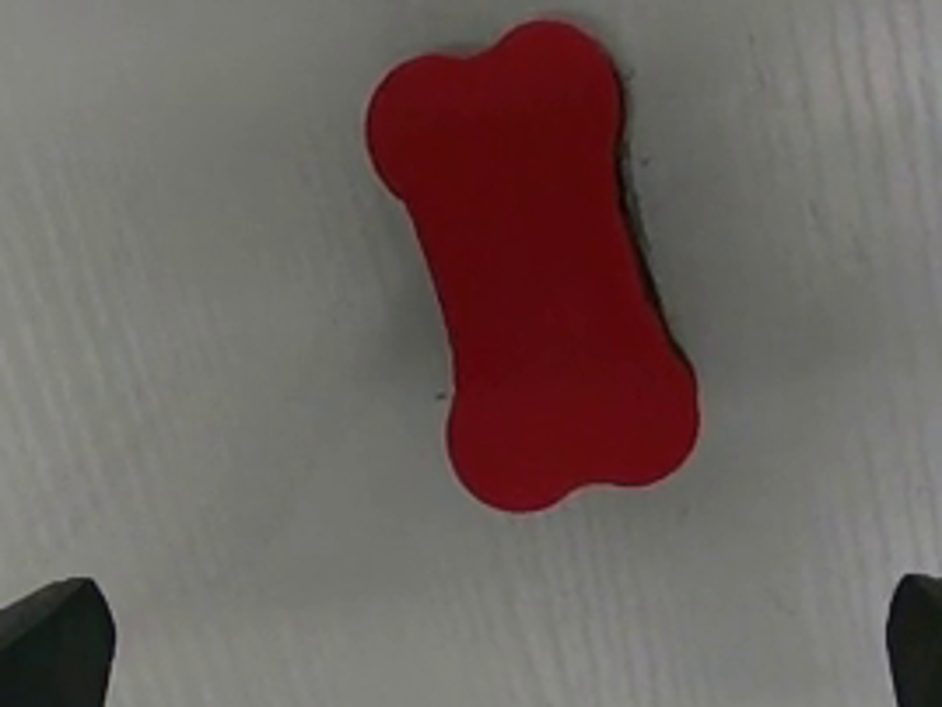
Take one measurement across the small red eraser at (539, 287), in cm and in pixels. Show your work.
True span ~ 6.7 cm
Endpoints: (479, 55), (591, 485)
Apparent span = sqrt((591 - 479)**2 + (485 - 55)**2) = 444 px
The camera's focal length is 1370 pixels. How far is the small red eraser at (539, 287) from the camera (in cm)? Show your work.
Depth = focal length * true span / apparent span = 1370 * 6.7 / 444 = 20.7 cm
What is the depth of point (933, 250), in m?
0.215
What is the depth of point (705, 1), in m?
0.208
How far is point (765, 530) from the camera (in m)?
0.230
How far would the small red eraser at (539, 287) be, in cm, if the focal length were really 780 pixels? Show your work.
Depth = focal length * true span / apparent span = 780 * 6.7 / 444 = 11.8 cm
